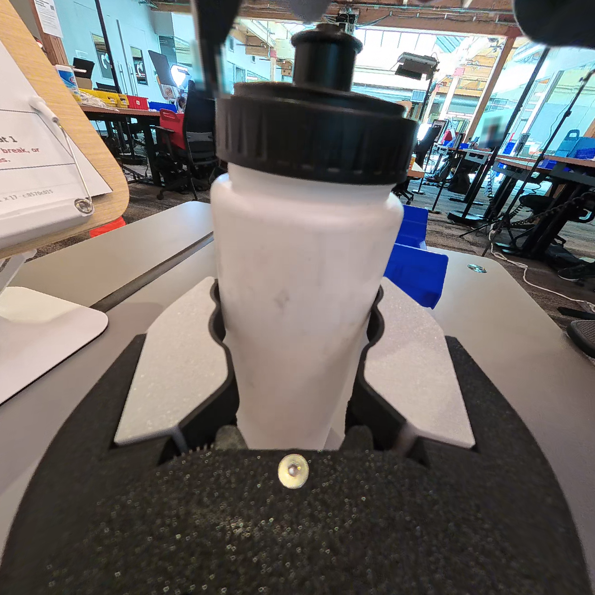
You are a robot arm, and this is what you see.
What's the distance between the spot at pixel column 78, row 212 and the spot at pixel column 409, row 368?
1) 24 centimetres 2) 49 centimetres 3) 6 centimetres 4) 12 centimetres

1)

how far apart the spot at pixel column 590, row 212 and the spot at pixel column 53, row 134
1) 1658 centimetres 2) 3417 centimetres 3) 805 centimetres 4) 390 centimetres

4)

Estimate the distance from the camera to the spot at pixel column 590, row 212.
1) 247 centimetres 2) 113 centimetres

1)

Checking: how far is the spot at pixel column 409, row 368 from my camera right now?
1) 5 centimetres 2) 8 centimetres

2)

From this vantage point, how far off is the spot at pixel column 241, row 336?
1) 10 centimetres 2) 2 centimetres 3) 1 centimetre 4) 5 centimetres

1)

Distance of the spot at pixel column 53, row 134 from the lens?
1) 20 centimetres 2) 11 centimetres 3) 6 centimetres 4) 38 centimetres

1)

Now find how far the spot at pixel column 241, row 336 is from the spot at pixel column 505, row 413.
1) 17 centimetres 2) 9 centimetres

2)

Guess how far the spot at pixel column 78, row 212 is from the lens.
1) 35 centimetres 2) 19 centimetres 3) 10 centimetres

2)

